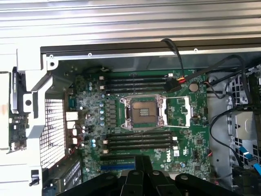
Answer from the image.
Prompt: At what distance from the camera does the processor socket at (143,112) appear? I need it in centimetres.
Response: 36.0 centimetres.

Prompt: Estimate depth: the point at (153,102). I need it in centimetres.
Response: 36.0 centimetres.

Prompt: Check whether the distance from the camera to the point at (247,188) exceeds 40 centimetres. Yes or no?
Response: No.

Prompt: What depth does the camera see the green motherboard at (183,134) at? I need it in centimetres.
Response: 36.0 centimetres.

